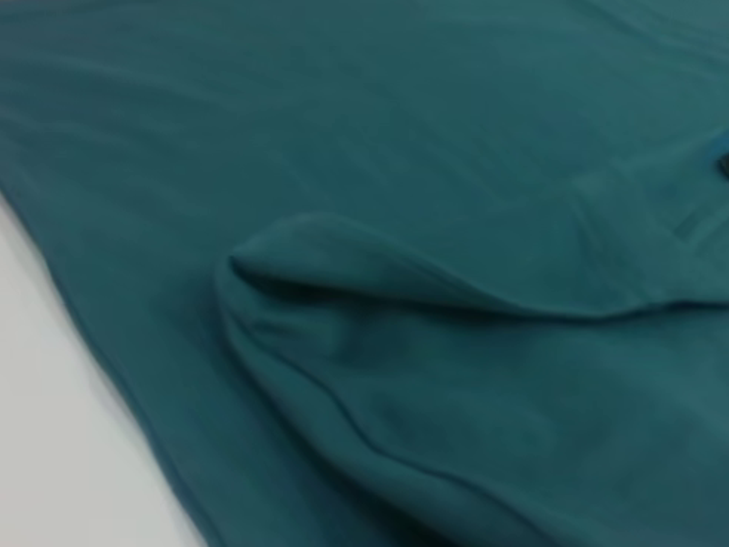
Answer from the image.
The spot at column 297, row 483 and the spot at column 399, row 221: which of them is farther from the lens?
spot at column 399, row 221
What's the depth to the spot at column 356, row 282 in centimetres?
29.4
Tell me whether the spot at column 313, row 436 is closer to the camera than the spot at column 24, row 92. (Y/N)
Y
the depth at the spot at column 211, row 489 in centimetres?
23.3
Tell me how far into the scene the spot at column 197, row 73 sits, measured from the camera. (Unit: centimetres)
40.3
